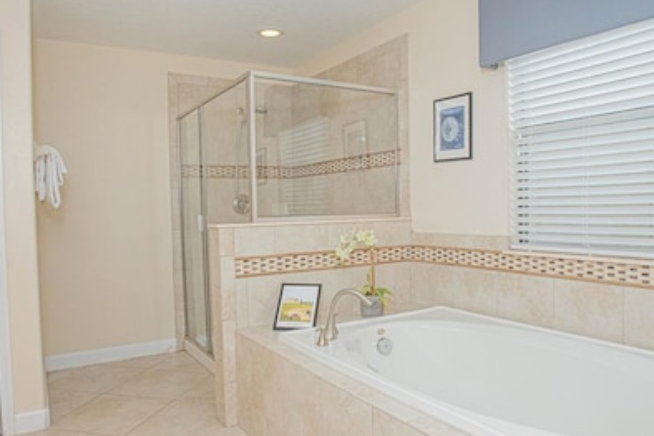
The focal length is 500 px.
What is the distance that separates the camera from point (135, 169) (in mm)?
3904

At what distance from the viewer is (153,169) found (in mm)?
3975

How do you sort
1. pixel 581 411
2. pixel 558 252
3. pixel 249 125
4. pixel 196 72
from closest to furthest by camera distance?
pixel 581 411 < pixel 558 252 < pixel 249 125 < pixel 196 72

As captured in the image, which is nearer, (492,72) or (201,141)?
(492,72)

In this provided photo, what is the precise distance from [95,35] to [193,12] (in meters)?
0.88

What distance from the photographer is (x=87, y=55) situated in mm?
3716

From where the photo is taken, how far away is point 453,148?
2876mm

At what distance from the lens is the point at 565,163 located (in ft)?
7.76

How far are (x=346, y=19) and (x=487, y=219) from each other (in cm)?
165

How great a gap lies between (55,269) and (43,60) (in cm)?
149

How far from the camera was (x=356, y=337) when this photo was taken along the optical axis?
96.6 inches

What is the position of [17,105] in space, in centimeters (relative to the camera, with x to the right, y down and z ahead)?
(-158, -58, 258)

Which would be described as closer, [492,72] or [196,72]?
[492,72]

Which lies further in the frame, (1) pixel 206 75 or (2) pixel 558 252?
(1) pixel 206 75

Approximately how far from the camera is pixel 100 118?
377 centimetres

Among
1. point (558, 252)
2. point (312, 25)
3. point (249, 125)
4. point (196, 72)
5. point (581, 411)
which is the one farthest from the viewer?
point (196, 72)

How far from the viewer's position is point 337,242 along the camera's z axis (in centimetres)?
294

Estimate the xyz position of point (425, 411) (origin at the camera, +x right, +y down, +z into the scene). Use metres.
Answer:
(0.30, 0.58, 1.51)

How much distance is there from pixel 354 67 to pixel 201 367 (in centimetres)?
246

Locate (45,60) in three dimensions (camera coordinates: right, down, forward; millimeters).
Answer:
(-2000, -1120, 3587)

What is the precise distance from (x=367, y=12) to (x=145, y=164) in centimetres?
203

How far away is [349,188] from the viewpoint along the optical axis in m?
3.31

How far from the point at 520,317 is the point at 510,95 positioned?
1.13 metres
